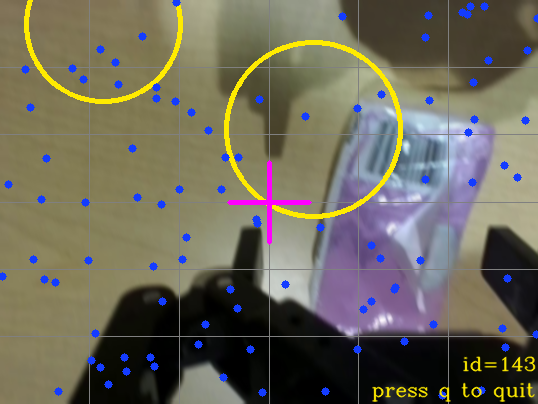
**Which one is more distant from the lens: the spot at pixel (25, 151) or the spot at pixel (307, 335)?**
spot at pixel (25, 151)

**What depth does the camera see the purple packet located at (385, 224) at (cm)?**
18.2

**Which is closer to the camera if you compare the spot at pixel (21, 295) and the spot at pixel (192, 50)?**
spot at pixel (192, 50)

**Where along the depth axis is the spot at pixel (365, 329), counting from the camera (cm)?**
19.4

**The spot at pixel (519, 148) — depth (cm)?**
18.8

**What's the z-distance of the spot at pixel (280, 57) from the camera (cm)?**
18.5

